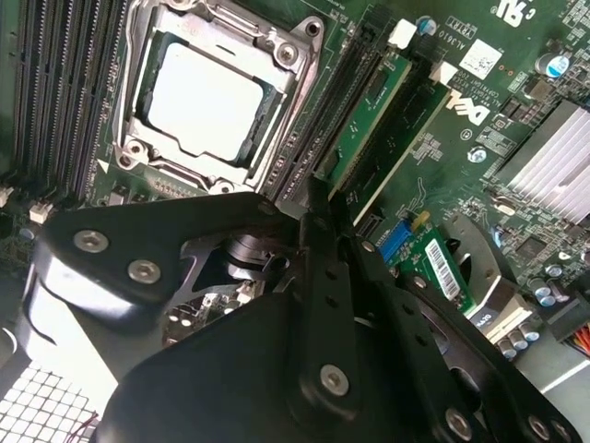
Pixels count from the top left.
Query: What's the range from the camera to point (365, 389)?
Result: In camera coordinates, point (365, 389) has a depth of 7.4 cm.
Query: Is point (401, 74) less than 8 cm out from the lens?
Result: No.
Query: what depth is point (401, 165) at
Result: Seen from the camera, point (401, 165) lies at a depth of 17.6 cm.
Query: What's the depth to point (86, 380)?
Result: The z-distance from the camera to point (86, 380) is 7.3 cm.
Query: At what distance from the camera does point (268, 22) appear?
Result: The camera sees point (268, 22) at a depth of 14.3 cm.
